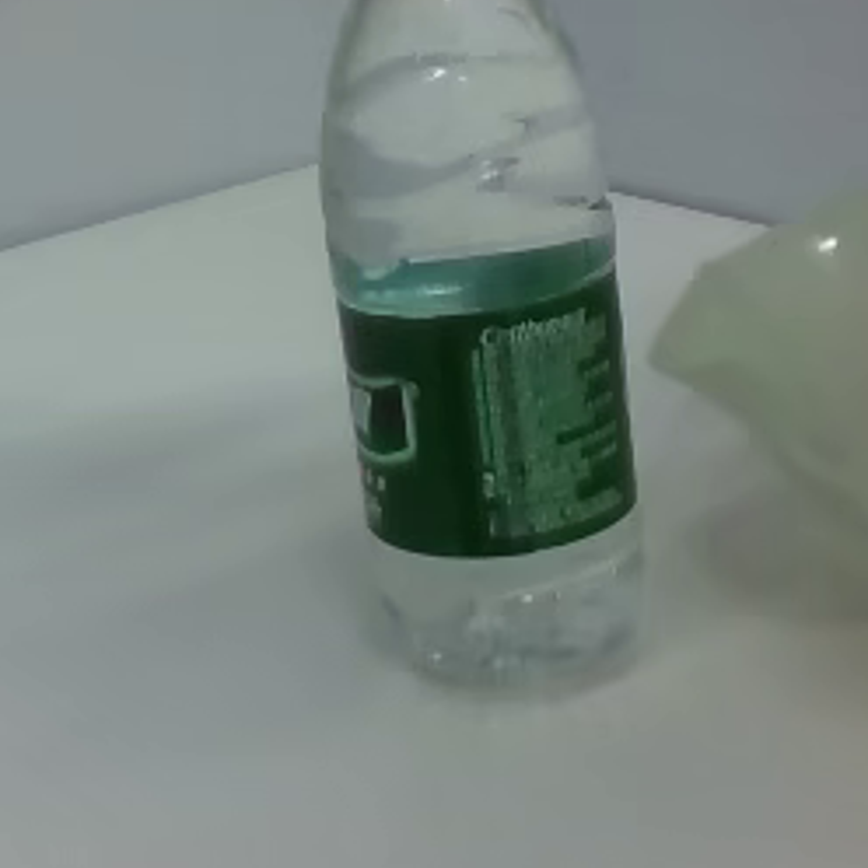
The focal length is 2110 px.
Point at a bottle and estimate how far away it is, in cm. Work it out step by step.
Position in the image: (463, 197)
Edge pixels: (332, 273), (613, 234)
Size in pixels = √((613 - 332)² + (273 - 234)²) = 284 px
True size ≈ 5.9 cm
Depth = focal length × true size / size in pixels = 2110 × 5.9 / 284 = 43.8 cm
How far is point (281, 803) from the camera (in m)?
0.43
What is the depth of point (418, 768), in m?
0.44
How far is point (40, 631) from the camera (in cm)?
53.4
